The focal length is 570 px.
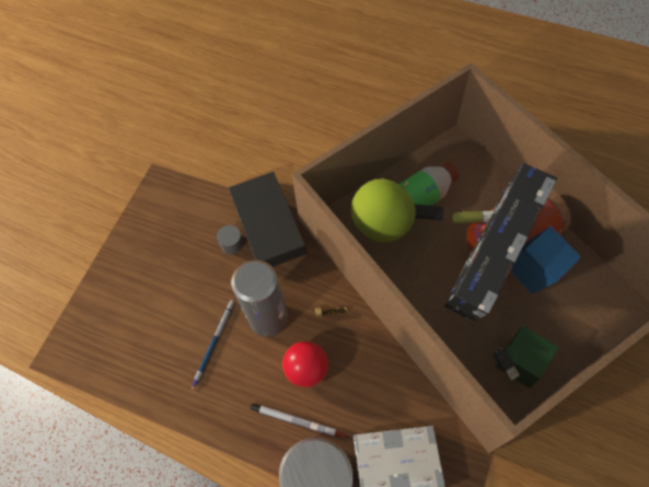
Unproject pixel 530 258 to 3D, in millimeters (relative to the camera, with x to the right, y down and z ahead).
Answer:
(235, 18, 663)

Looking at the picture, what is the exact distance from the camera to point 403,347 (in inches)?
29.13

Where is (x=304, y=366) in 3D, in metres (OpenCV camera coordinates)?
(-0.024, 0.148, 0.679)

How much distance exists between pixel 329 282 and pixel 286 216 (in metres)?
0.114

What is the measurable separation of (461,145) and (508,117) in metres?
0.105

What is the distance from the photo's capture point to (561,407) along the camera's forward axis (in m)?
0.700

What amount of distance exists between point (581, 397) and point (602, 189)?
0.837 feet

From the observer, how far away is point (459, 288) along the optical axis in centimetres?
61.0

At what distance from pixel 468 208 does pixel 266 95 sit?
382mm

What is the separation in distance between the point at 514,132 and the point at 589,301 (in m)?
0.245

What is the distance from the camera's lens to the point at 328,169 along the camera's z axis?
30.06 inches

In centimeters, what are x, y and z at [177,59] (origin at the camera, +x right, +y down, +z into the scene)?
(-26.0, -32.4, 100.1)

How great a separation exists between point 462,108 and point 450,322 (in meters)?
0.327

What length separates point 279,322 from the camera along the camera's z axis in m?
0.726

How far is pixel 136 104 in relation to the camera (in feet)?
3.143

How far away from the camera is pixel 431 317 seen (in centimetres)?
75.6

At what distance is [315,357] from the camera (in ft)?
2.251

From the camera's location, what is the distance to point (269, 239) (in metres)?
0.792
